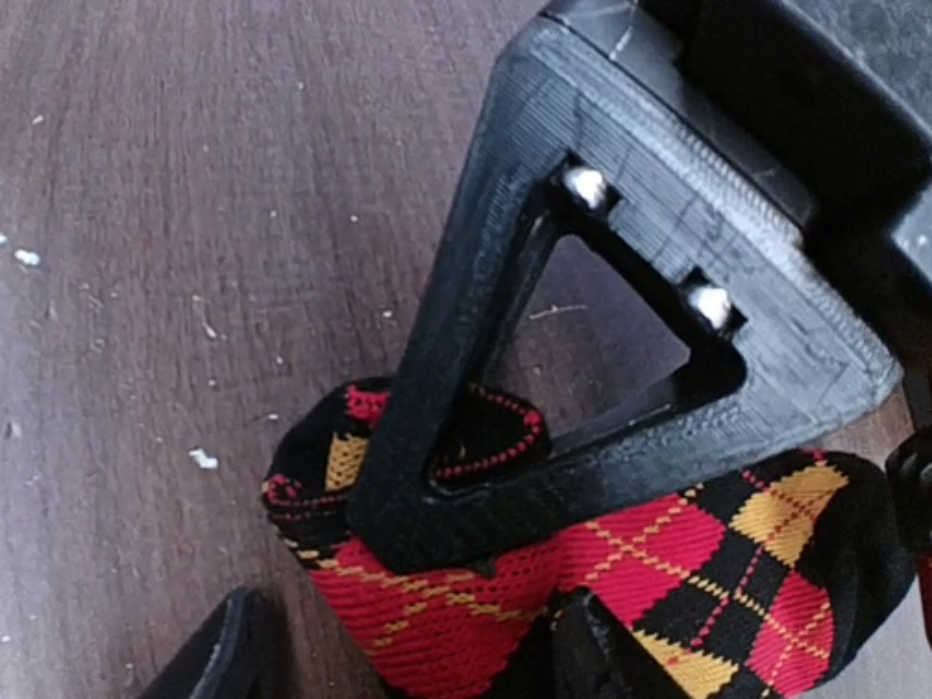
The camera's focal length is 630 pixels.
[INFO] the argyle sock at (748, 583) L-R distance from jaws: right by 0.084 meters
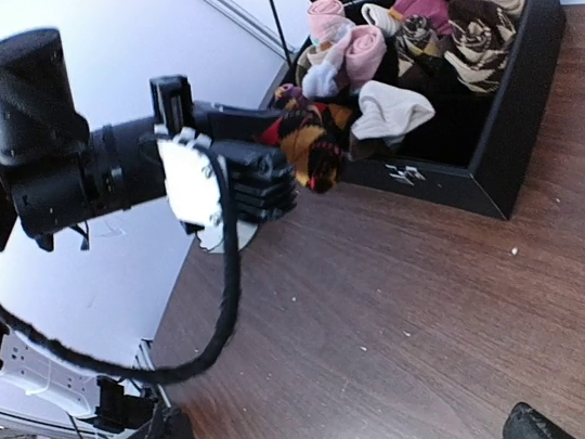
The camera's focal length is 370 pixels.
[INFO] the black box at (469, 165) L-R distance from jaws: right by 0.083 meters
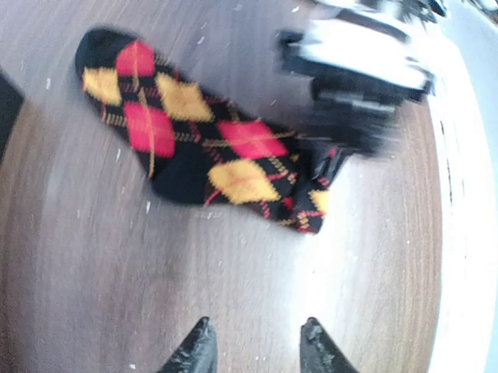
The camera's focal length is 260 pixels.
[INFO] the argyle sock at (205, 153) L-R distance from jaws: left by 0.040 meters
